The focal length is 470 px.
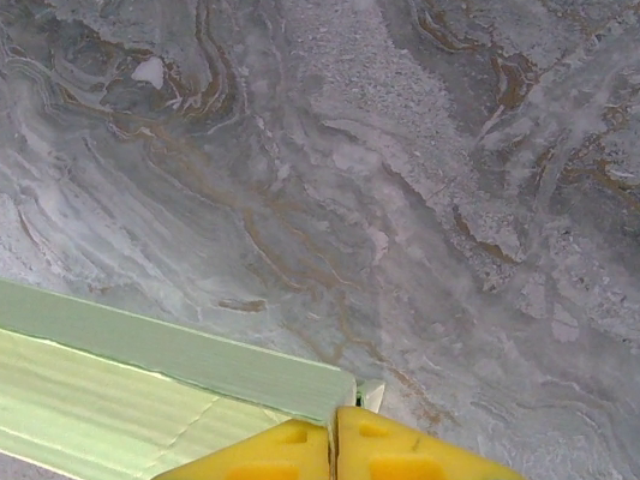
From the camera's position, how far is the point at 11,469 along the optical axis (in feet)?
0.766

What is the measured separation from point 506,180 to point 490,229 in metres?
0.026

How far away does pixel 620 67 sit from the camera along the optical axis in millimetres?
226

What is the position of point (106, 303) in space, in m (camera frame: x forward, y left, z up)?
(0.246, 0.112, -0.033)

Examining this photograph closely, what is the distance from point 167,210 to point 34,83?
0.127m

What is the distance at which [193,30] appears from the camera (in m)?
0.277

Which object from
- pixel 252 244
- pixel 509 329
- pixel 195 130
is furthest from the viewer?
pixel 195 130

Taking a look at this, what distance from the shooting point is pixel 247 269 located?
0.236 meters

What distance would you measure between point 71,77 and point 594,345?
31.6 cm

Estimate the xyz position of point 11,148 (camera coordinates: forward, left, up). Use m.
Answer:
(0.281, 0.183, 0.054)

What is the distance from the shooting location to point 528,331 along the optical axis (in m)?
0.205

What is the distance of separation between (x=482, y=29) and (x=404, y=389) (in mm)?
186

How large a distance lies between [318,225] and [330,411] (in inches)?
6.02

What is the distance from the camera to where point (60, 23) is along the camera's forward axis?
0.296m

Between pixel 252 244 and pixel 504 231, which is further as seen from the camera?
pixel 252 244

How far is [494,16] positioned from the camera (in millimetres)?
244

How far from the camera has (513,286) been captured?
0.211 metres

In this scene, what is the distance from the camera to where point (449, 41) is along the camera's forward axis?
24.6cm

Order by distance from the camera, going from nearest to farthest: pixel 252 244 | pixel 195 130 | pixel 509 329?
1. pixel 509 329
2. pixel 252 244
3. pixel 195 130

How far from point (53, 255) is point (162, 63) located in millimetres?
125

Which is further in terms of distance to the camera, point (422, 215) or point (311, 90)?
point (311, 90)

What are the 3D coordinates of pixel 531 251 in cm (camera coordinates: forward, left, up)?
(21.3, -9.7, -0.5)

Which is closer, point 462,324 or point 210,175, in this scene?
point 462,324
